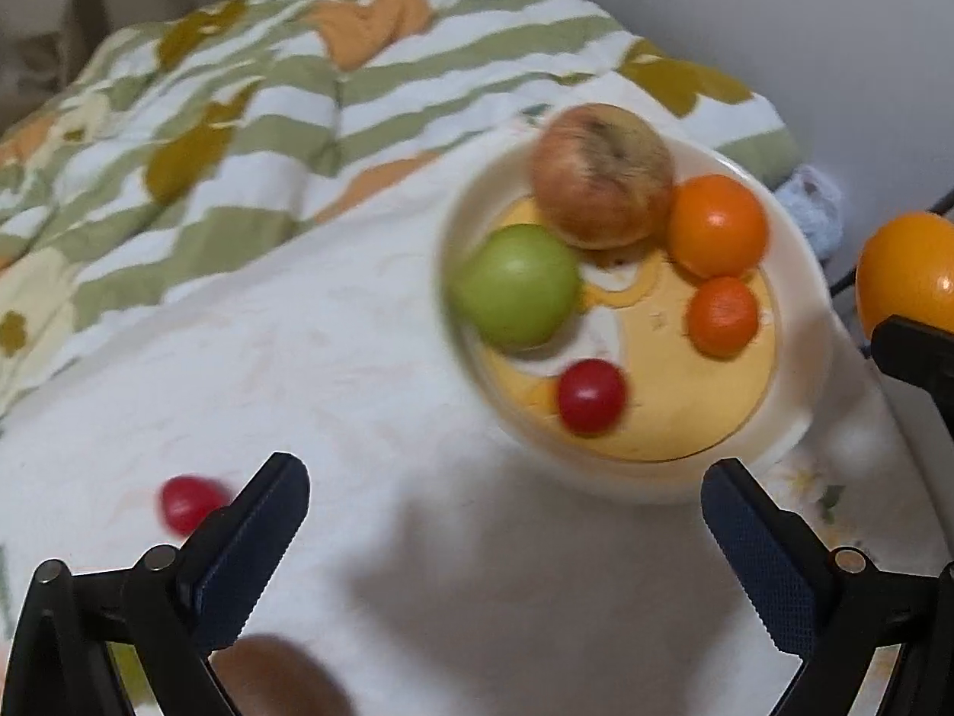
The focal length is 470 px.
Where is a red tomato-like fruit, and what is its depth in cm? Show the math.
Location: (593, 393)
Opposite edges: (592, 358), (592, 435)
Size in pixels = 435 - 358 = 77 px
Physical size ≈ 3.1 cm
Depth = focal length · physical size / size in pixels = 470 · 3.1 / 77 = 18.9 cm
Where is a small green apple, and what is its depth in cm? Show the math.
Location: (517, 290)
Opposite edges: (477, 330), (562, 242)
Size in pixels = √((562 - 477)² + (330 - 242)²) = 122 px
Physical size ≈ 4.8 cm
Depth = focal length · physical size / size in pixels = 470 · 4.8 / 122 = 18.5 cm
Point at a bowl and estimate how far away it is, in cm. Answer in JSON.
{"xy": [779, 421], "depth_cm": 18.0}
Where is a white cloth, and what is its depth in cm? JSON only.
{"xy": [555, 665], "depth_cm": 15.7}
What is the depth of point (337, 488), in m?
0.188
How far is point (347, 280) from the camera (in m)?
0.233
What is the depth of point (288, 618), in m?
0.159
